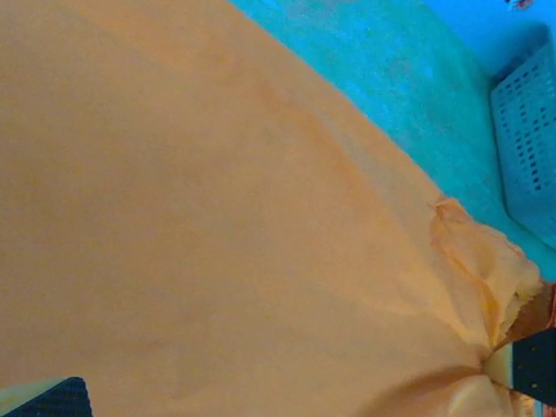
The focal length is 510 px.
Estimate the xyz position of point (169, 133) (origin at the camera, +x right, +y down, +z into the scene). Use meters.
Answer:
(-0.058, -0.041, 0.282)

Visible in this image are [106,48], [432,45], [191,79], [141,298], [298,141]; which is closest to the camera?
[141,298]

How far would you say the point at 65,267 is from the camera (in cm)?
22.3

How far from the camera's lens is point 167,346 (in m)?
0.243

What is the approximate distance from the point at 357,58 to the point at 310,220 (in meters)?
0.203

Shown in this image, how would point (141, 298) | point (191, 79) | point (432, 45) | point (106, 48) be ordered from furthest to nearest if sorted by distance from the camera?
1. point (432, 45)
2. point (191, 79)
3. point (106, 48)
4. point (141, 298)

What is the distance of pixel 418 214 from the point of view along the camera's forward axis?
1.257 ft

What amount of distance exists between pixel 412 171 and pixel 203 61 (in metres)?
0.186

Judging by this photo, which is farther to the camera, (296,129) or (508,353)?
(508,353)

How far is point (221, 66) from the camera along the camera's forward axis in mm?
310

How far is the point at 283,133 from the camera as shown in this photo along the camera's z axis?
32.2cm

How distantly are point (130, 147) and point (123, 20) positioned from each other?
7.6 cm

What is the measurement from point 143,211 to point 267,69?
12.8 cm

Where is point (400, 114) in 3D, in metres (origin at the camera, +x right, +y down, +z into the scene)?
(0.117, -0.090, 0.475)

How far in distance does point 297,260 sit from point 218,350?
0.072m

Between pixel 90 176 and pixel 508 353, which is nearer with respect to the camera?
pixel 90 176

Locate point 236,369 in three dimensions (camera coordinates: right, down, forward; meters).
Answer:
(-0.021, 0.083, 0.262)

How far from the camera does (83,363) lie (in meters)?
0.216

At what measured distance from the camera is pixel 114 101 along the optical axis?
10.45 inches

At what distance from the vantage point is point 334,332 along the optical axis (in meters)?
0.304

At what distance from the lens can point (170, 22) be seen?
0.305m

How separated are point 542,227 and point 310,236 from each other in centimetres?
40.8

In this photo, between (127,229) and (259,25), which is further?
(259,25)
